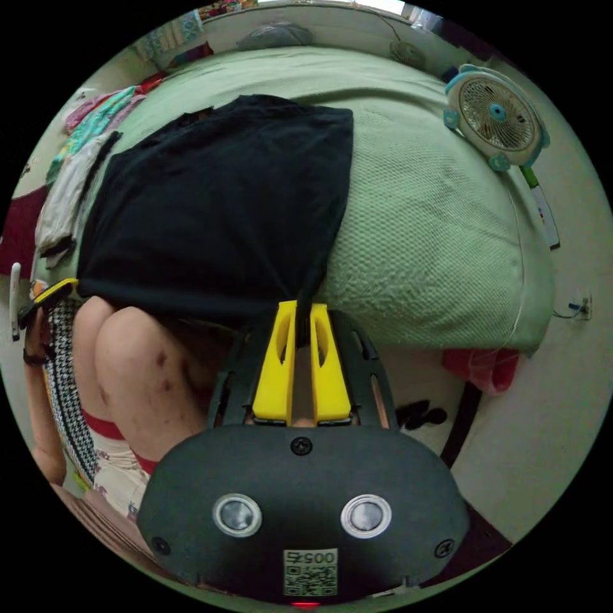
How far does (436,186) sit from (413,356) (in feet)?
2.203

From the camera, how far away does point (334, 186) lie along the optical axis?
0.575ft

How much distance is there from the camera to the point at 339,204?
0.175 m

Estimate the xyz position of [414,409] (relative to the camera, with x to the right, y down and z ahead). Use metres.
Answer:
(0.489, 0.467, 0.654)

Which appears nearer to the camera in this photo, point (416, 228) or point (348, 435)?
point (348, 435)

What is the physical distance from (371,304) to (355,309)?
0.065ft

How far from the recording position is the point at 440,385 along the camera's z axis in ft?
2.179

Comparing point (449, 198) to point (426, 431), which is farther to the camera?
point (426, 431)

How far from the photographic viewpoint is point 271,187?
0.173 meters

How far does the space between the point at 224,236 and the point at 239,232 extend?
0.018m

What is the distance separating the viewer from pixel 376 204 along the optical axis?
180mm

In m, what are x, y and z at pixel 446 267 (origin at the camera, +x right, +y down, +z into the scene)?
(0.185, -0.055, 0.192)

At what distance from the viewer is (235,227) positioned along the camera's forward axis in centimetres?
17.5

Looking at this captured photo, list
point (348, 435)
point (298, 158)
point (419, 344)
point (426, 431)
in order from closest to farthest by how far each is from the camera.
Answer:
point (348, 435) < point (298, 158) < point (419, 344) < point (426, 431)

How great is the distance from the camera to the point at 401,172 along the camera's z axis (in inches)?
7.22

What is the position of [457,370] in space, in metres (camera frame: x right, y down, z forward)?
(0.597, 0.249, 0.533)

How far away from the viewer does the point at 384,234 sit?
180 mm

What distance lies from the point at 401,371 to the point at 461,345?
50.5 cm

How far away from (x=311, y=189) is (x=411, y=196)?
5.19 inches

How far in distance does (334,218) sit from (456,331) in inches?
9.54

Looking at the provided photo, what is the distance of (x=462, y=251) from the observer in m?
0.193

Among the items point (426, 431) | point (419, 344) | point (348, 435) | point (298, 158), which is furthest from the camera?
point (426, 431)

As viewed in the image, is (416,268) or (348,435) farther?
(416,268)
